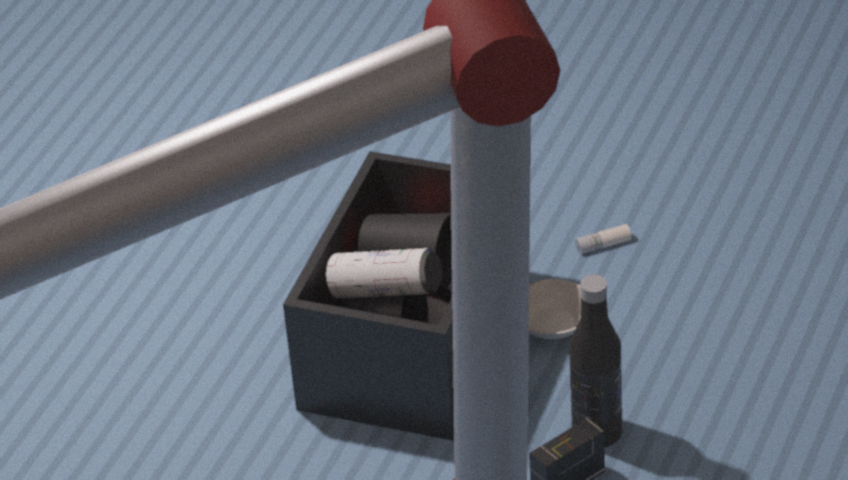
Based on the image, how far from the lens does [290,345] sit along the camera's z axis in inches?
120.70

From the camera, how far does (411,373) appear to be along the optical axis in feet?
9.936

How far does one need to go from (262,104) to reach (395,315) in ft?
2.748

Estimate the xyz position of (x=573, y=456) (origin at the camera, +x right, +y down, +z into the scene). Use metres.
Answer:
(0.171, 0.247, 2.966)

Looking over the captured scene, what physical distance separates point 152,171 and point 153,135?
1.330 metres

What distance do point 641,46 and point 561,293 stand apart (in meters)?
0.558

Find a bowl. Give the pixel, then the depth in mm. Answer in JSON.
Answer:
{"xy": [554, 308], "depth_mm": 3243}

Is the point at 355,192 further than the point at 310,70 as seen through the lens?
No

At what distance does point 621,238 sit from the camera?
332.6 cm

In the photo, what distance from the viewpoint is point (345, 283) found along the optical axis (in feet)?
10.105

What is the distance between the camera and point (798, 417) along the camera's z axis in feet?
10.084

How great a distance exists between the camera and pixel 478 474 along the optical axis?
8.485 ft

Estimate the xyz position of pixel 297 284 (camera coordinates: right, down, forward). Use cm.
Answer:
(-14.9, 5.2, 305.2)

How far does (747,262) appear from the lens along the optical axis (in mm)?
3295

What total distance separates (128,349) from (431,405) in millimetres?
424

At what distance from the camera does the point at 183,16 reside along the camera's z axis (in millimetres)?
3792

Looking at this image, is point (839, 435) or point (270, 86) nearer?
point (839, 435)

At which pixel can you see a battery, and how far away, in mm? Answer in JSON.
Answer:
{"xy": [603, 239], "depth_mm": 3319}

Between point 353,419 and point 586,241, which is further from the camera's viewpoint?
point 586,241
